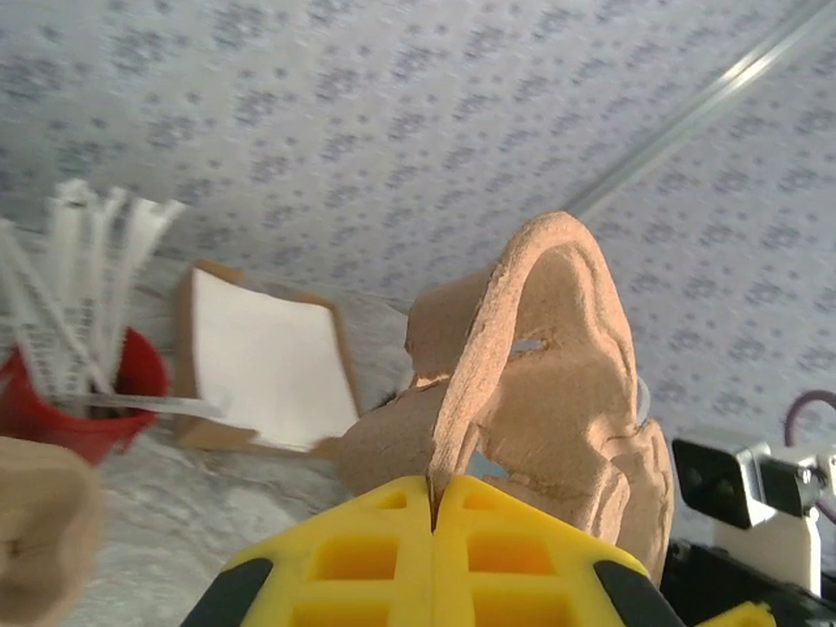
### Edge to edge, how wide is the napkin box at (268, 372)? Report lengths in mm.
About 222 mm.

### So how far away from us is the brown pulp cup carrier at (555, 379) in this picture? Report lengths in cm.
About 15.6 cm.

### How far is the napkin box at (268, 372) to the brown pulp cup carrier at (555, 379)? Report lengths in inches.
About 19.0 in.

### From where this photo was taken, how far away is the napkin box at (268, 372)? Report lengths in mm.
About 584 mm.

